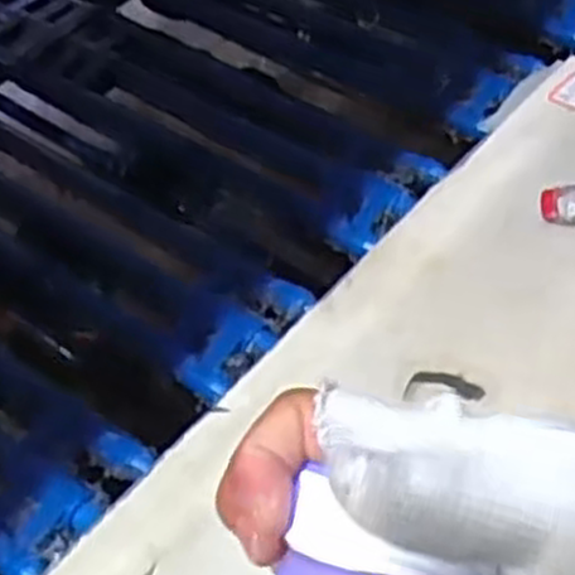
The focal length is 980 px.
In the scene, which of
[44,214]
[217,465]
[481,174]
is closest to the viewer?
[217,465]

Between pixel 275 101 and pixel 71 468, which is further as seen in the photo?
pixel 275 101

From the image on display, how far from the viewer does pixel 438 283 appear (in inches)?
20.80

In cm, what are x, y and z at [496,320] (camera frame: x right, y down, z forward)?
(10.9, 1.8, 50.4)

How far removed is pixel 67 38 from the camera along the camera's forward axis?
0.842 meters

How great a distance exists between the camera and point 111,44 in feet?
2.723

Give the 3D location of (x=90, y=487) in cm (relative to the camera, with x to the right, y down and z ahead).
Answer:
(-10.6, 11.0, 56.2)

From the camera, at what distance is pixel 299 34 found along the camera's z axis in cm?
84.4

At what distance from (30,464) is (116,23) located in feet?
1.364

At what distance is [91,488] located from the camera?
562 millimetres

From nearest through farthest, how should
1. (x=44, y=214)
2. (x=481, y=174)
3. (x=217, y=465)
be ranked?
(x=217, y=465), (x=481, y=174), (x=44, y=214)

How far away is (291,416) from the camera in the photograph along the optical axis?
29.3cm

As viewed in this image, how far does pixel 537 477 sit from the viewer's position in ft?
0.832

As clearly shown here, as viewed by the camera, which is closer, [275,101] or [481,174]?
[481,174]

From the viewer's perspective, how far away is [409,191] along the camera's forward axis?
674 mm

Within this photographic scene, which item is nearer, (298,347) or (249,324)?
(298,347)

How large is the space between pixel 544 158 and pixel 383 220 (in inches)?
5.14

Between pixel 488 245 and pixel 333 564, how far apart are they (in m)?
0.309

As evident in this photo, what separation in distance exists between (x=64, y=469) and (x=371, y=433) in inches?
13.13

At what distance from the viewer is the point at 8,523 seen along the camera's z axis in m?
0.558

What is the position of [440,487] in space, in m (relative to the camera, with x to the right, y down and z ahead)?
(0.038, 0.050, 0.242)

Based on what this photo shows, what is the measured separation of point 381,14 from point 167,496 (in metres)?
0.478

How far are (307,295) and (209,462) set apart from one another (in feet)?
0.572
